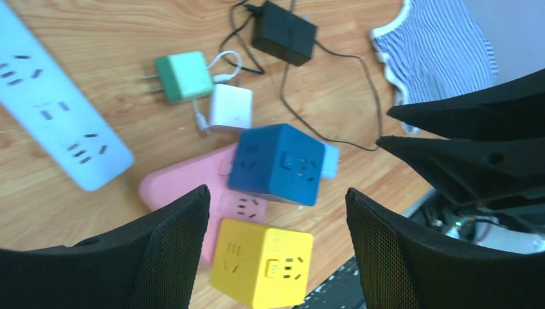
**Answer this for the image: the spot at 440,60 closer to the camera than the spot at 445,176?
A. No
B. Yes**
A. No

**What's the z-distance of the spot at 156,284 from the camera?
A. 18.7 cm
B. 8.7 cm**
B. 8.7 cm

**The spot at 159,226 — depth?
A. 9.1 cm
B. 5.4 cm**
A. 9.1 cm

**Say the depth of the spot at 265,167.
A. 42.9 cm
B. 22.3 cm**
B. 22.3 cm

